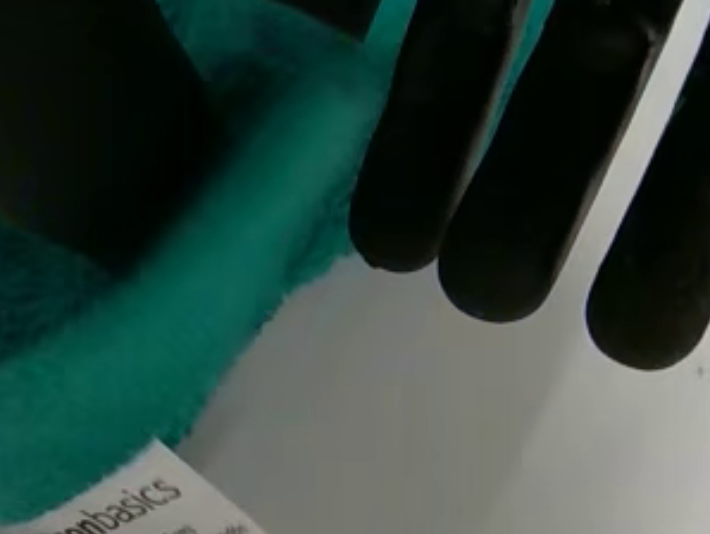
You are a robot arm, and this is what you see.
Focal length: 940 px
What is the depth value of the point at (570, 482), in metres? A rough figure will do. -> 0.19 m
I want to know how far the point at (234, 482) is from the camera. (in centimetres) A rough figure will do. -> 17 cm
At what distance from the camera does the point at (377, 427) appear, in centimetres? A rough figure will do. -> 18 cm
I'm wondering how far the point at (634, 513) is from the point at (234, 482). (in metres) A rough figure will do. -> 0.08 m
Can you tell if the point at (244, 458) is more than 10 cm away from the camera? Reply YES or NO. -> YES
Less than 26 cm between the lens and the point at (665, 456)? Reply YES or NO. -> YES
